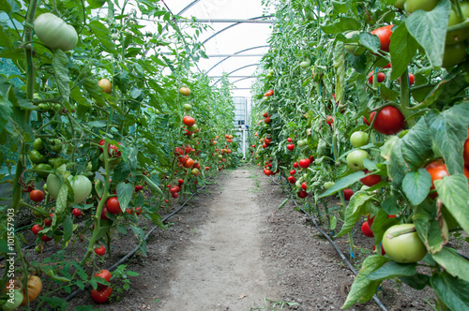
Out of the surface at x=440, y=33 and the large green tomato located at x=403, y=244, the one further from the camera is the large green tomato located at x=403, y=244.
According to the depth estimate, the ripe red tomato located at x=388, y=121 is 0.77 m from the camera.
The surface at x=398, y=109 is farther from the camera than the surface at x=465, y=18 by 0.20 m.
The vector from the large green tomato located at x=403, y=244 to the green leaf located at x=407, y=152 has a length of 0.17 m.
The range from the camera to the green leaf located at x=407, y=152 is 0.62 m.
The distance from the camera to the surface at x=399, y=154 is 0.63 m.
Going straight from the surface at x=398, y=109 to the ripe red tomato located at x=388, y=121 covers 0.04 m.
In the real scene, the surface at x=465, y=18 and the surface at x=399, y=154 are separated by 0.26 m, point to point.
